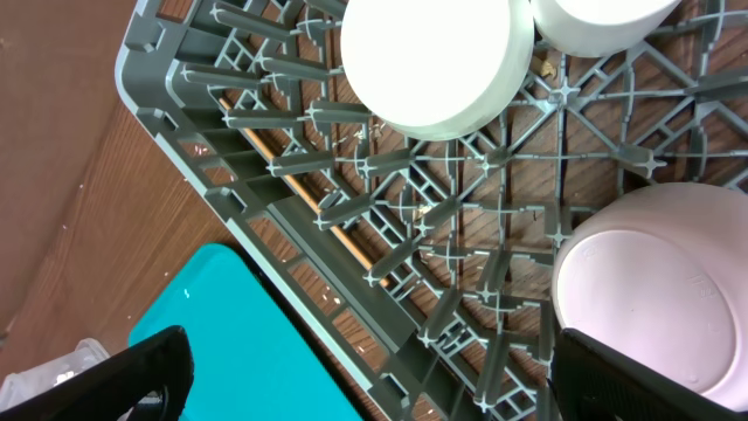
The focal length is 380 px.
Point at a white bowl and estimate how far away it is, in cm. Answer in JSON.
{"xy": [427, 59], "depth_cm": 20.7}
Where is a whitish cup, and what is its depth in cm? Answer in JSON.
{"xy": [602, 18], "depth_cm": 15.3}
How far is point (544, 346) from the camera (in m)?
0.234
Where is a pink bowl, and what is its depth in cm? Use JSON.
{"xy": [655, 294], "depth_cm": 17.6}
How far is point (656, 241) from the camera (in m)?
0.172
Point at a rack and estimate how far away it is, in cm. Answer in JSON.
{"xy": [352, 211], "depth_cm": 29.6}
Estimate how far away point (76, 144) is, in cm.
48.3
